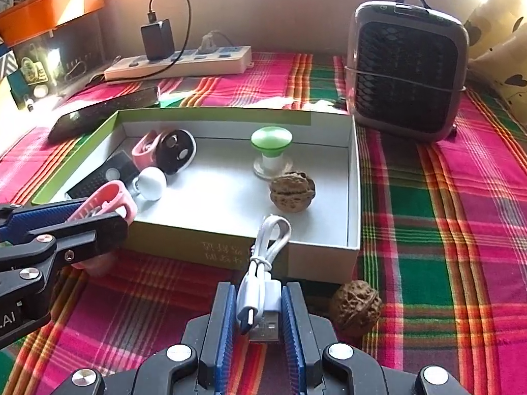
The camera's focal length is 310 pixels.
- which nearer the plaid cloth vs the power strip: The plaid cloth
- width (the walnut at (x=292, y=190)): 0.030 metres
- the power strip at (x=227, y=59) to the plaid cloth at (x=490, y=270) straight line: 0.418 metres
